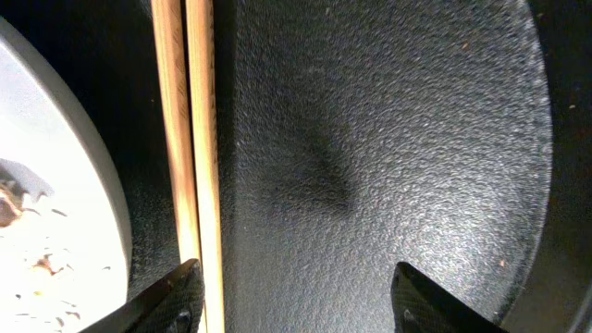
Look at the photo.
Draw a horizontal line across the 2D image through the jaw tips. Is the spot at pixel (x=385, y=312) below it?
yep
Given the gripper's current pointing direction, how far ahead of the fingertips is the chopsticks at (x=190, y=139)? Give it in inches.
0.8
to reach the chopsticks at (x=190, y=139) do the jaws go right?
nope
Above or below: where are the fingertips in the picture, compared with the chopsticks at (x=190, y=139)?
below
